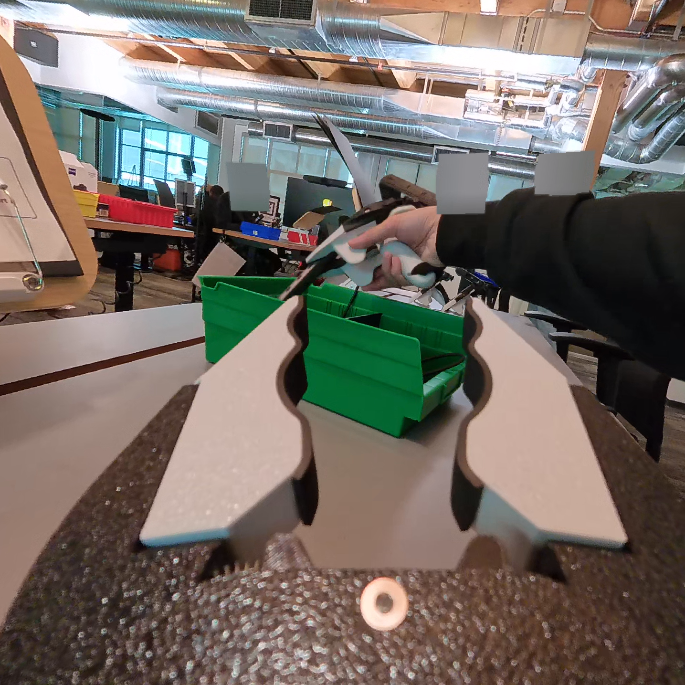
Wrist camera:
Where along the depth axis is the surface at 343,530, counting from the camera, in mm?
The camera is 242 millimetres from the surface at 343,530.
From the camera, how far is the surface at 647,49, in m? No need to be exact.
Approximately 2.67 metres.
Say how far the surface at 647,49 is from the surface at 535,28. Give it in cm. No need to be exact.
86 centimetres
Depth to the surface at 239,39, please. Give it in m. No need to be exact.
Maybe 3.93 metres.
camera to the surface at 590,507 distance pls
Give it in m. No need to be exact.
That's 0.06 metres.
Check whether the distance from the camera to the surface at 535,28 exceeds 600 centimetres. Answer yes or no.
no
